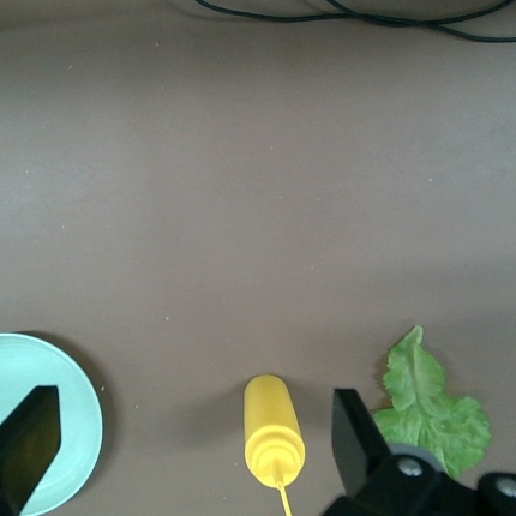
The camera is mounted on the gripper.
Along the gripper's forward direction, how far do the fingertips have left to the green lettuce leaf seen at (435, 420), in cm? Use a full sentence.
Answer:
Only counting the approach direction, the green lettuce leaf seen at (435, 420) is forward of the fingertip plane by 30.1 cm.
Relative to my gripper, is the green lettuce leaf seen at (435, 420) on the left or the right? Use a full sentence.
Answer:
With the gripper as reference, the green lettuce leaf seen at (435, 420) sits to the right.
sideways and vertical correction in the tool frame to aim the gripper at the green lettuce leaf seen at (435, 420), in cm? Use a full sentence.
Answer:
In the gripper's own frame, pointing the fingers straight at the green lettuce leaf seen at (435, 420) calls for a shift of 22.8 cm to the right and 17.7 cm down.
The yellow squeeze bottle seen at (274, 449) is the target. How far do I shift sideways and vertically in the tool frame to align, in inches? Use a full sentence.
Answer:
To line the gripper up with the yellow squeeze bottle seen at (274, 449) in its own frame, it should move 1.8 in to the right and 5.1 in down.
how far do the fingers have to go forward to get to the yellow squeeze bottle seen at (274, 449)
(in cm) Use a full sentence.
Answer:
The yellow squeeze bottle seen at (274, 449) lies ahead of the gripper tips, along the gripper axis, by 17.4 cm.
